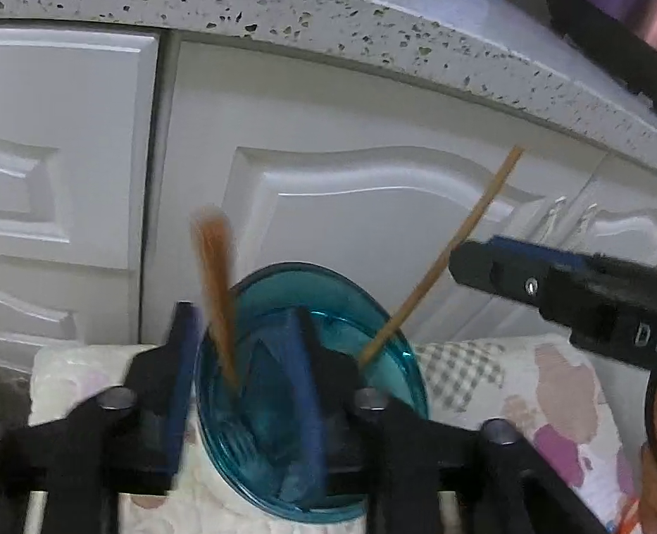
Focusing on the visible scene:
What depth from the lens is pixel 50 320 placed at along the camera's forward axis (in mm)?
394

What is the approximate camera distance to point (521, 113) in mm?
312

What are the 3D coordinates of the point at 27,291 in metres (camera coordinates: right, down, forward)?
(-0.290, 0.032, 0.349)

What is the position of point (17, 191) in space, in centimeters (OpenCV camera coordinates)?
(-22.0, -5.0, 24.8)

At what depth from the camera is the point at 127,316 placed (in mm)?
411

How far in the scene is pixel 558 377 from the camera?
0.438m

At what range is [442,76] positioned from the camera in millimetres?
254

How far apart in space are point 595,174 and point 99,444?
497 mm

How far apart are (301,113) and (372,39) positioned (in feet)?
0.246

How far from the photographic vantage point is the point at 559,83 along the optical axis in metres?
0.275

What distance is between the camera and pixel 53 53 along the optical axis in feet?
0.590

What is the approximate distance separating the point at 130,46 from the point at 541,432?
47.7 centimetres

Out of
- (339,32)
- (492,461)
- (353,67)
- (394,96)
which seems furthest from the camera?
(394,96)

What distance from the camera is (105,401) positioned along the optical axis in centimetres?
7.6

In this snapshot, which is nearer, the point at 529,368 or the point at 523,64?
the point at 523,64

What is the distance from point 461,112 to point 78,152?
274 mm

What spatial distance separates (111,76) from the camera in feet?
0.664

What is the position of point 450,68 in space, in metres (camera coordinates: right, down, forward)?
(0.083, -0.122, 0.250)

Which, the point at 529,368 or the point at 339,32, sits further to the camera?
the point at 529,368

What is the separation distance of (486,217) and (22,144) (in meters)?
0.409

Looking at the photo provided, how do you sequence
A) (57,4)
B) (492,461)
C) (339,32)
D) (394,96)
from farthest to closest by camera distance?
(394,96), (339,32), (57,4), (492,461)

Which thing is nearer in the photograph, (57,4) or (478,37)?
(57,4)

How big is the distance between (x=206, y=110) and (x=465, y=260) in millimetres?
188
